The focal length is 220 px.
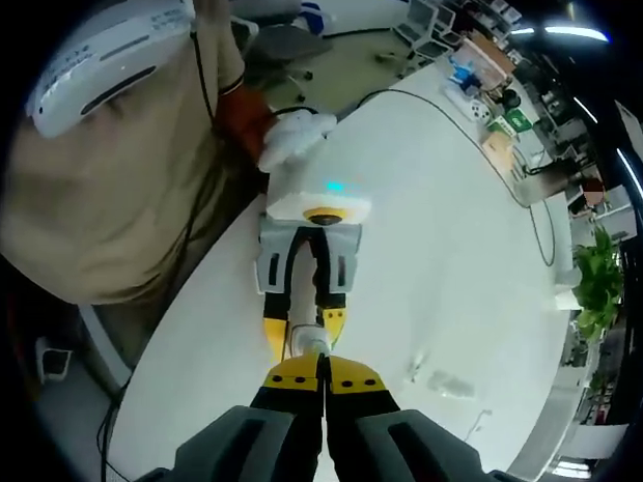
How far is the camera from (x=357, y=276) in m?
0.260

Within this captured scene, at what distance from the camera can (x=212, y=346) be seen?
198 mm

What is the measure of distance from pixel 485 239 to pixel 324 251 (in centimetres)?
35.0

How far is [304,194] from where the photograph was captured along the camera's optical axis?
4.78 inches

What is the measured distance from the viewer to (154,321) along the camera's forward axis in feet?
0.772

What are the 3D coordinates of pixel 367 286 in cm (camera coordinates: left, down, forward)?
(-5.6, 5.5, 26.0)

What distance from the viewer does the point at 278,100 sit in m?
1.134

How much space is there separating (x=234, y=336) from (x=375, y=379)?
0.590 ft

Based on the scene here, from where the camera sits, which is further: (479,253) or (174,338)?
(479,253)

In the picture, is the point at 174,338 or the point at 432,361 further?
the point at 432,361

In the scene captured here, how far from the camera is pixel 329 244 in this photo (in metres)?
0.191

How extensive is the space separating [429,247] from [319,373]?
27.2 centimetres

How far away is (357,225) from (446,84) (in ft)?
2.221

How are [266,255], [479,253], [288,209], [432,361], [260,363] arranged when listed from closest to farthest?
[288,209] → [266,255] → [260,363] → [432,361] → [479,253]

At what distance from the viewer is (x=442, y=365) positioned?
25.9 cm

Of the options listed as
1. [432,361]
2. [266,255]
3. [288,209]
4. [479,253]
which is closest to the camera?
[288,209]

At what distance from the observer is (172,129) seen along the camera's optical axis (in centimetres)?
18.2

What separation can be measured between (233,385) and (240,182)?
0.872 feet

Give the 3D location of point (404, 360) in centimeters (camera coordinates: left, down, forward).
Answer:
(-11.1, 15.9, 24.8)

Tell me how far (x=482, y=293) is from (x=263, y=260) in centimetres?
37.0

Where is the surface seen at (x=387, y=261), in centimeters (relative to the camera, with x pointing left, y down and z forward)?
(-8.5, 2.6, 27.5)

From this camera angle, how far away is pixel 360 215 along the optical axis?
147 millimetres
